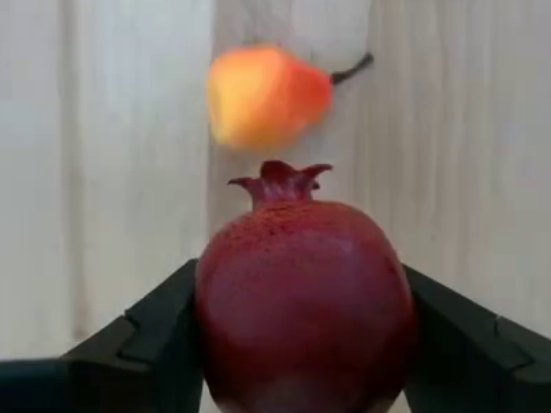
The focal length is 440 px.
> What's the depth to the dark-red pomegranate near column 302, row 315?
7 cm
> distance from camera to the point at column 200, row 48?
13 cm
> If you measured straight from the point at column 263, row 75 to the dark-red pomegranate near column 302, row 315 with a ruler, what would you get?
6 cm
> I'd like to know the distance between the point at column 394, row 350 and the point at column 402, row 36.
9 cm
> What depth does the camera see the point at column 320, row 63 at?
13 cm
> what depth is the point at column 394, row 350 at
8 cm
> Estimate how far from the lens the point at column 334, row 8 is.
13 cm
